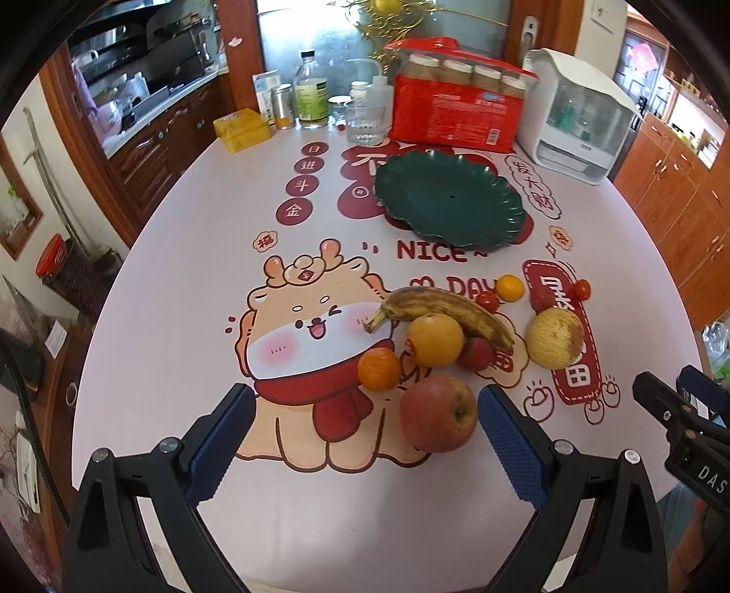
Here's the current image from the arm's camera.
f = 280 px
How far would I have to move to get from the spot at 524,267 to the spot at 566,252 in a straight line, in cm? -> It comes to 11.1 cm.
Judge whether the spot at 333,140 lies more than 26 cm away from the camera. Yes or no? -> yes
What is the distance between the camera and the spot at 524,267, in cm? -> The spot at 524,267 sits about 34.4 cm away.
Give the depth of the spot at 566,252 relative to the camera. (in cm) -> Somewhere near 36.4 cm.
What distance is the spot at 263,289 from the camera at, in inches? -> Roughly 12.6 in.
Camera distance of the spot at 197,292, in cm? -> Looks like 31.9 cm.
